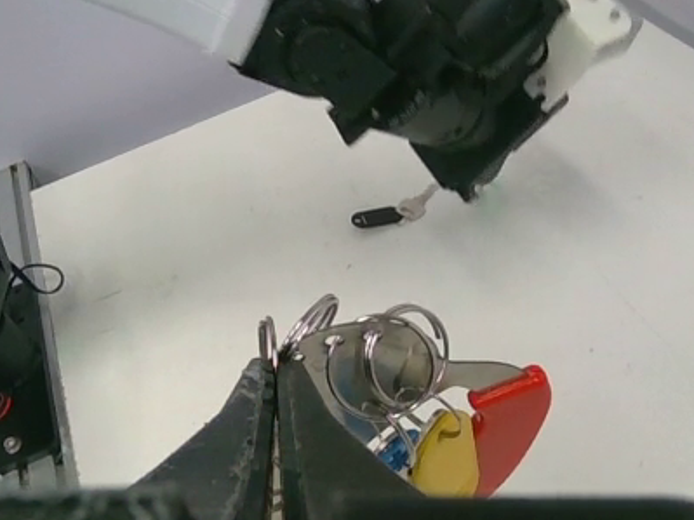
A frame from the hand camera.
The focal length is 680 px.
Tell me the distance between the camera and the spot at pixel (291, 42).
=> About 0.355 metres
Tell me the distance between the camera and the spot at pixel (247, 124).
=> About 0.763 metres
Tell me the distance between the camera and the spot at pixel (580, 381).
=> About 0.504 metres
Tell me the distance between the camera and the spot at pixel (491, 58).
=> About 0.375 metres
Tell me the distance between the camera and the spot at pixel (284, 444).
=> About 0.096 metres
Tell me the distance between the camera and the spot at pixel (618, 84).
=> About 0.717 metres
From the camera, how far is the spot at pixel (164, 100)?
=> About 0.807 metres
